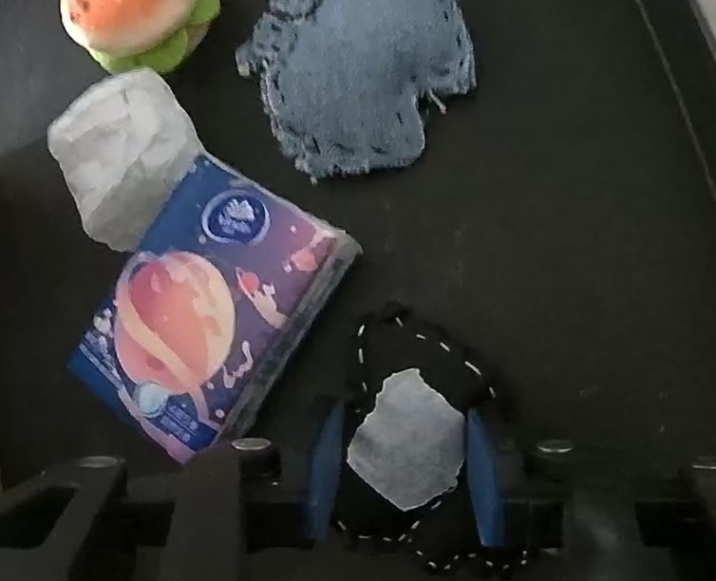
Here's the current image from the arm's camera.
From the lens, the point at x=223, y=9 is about 22 cm away.
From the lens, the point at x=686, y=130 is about 17 cm away.
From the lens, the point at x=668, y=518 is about 8 cm away.
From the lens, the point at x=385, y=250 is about 18 cm away.
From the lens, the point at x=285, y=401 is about 18 cm away.
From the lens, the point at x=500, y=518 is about 9 cm away.
